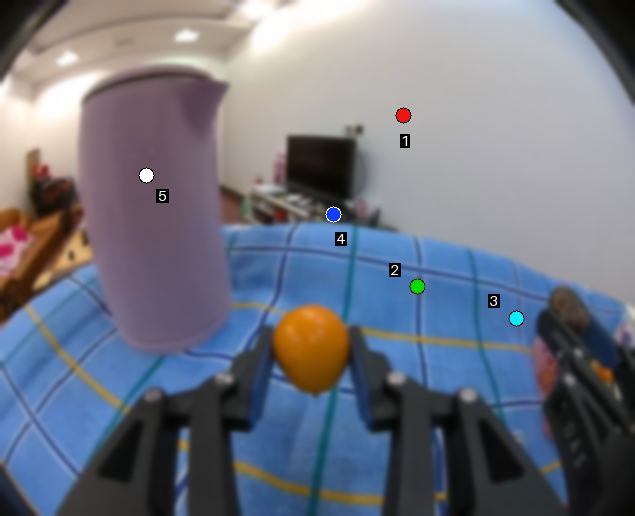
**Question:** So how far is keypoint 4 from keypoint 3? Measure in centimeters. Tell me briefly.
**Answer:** A straight line from keypoint 4 to keypoint 3 would be 138.9 cm long.

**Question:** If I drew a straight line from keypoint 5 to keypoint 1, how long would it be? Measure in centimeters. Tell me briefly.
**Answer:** The distance separating keypoint 5 and keypoint 1 is roughly 157.8 cm.

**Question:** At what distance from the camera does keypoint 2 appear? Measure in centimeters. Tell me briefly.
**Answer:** Relative to the camera, keypoint 2 sits at a depth of 25.0 cm.

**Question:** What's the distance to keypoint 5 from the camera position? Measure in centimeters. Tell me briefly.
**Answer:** Keypoint 5 lies at roughly 12.1 cm from the camera.

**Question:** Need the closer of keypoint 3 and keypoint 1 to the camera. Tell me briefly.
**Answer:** Of keypoint 3 and keypoint 1, the lower depth value goes to keypoint 3.

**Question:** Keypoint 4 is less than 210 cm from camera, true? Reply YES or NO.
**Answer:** YES.

